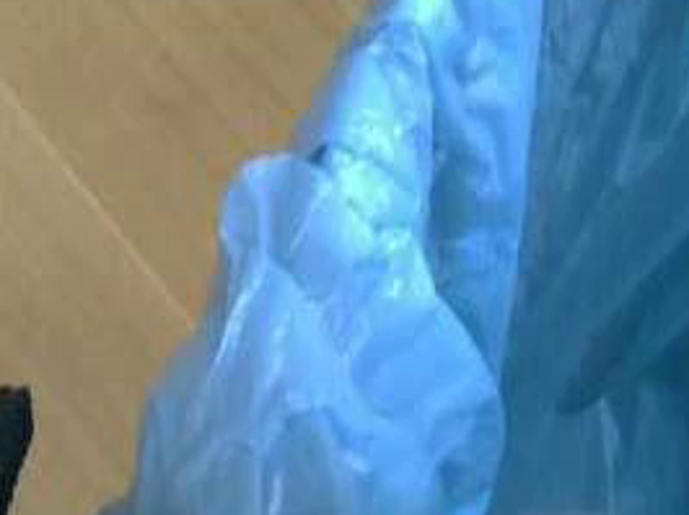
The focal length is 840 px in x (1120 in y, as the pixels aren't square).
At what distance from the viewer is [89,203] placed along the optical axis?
0.371m

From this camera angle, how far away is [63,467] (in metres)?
0.328

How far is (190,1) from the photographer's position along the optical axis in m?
0.410

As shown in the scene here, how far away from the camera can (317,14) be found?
410 millimetres

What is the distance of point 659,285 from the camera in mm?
240

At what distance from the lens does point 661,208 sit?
8.72 inches

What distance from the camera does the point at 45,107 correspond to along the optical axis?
38.7 centimetres

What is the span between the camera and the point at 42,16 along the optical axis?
0.405 metres

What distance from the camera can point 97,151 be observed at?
380 mm
